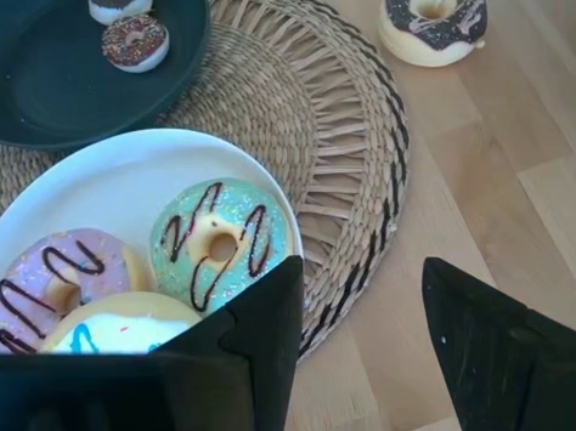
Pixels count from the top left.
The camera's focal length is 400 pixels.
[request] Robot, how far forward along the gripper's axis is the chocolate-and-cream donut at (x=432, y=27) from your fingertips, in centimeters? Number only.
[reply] 21.4
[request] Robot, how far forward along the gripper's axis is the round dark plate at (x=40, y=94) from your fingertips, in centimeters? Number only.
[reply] 21.6
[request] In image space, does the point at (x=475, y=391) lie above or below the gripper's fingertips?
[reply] below
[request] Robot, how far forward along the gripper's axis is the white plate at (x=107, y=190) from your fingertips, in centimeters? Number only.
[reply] 15.7
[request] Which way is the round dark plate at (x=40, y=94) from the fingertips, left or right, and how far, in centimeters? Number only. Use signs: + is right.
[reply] -23.3
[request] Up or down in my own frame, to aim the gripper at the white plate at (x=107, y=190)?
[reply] down
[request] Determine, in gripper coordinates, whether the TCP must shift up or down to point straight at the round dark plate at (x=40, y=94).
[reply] up
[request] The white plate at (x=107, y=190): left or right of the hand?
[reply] left
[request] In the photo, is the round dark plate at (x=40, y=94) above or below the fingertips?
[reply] above
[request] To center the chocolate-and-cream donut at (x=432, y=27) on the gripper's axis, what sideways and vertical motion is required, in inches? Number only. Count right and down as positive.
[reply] [2.4, -3.2]
